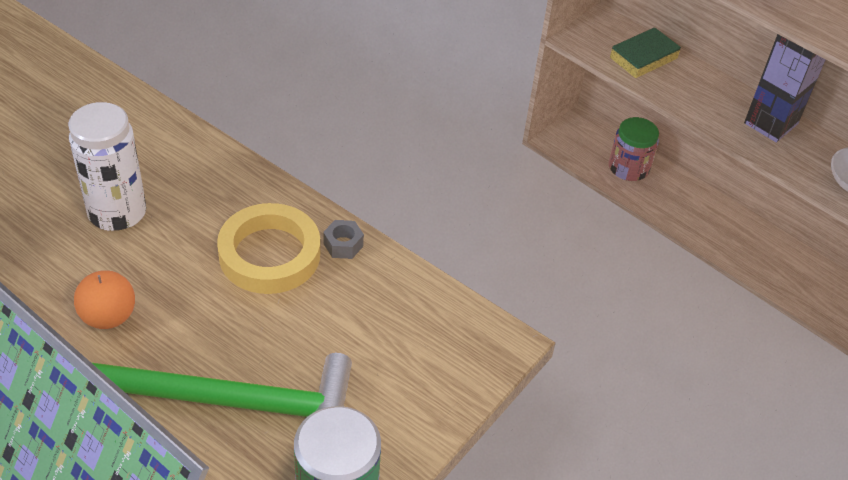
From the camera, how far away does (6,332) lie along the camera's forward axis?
95.0cm

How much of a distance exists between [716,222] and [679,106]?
30.6 cm

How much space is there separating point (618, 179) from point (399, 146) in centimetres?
46.2

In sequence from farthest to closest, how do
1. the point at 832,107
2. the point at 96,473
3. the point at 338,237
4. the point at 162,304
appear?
1. the point at 832,107
2. the point at 338,237
3. the point at 162,304
4. the point at 96,473

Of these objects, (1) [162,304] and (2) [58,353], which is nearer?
(2) [58,353]

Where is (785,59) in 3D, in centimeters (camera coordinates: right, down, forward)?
(61.5, -30.7, 188.3)

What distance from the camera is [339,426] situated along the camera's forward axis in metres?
0.946

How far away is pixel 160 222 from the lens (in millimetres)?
1234

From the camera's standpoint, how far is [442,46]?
2563 millimetres

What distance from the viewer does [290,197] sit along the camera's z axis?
1.272 metres

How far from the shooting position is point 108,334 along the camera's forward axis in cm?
112.8

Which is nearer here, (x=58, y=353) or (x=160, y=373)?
(x=58, y=353)

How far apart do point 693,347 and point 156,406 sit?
1215 mm

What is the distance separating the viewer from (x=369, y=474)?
931mm

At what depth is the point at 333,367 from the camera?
1087 millimetres

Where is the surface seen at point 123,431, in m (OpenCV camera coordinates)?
(-0.241, 0.154, 0.888)

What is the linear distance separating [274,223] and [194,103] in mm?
1226
